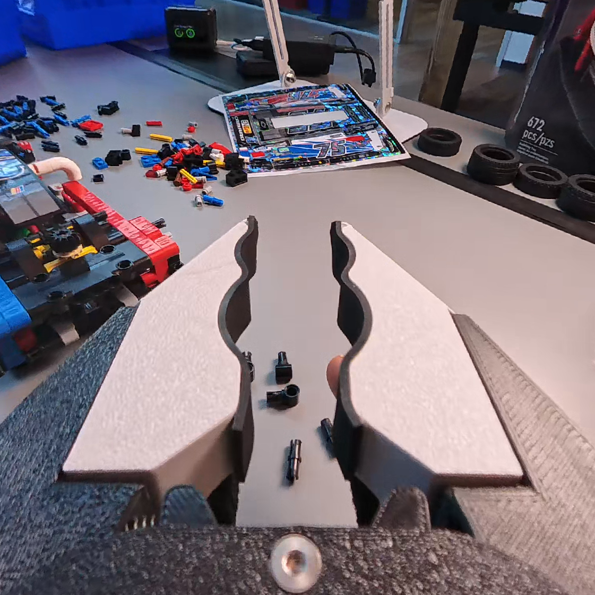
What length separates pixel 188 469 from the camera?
0.068 meters

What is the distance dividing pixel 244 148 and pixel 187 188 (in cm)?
9.3

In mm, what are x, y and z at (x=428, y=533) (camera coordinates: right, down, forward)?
(16, 29, 55)

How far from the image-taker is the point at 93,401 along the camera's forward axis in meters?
0.075

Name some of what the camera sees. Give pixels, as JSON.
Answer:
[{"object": "chassis", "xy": [26, 230]}]

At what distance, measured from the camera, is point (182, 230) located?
0.307m

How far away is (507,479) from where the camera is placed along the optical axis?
0.065 meters

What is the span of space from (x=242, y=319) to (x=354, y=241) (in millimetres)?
38

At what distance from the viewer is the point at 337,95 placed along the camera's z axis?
1.607ft

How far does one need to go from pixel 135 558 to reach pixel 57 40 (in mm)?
778

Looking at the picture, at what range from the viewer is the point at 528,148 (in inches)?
16.15

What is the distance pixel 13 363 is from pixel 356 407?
0.192 meters

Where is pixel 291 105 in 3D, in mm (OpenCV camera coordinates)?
(-7, -224, 474)

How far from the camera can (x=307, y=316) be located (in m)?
0.252

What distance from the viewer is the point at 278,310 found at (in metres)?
0.255
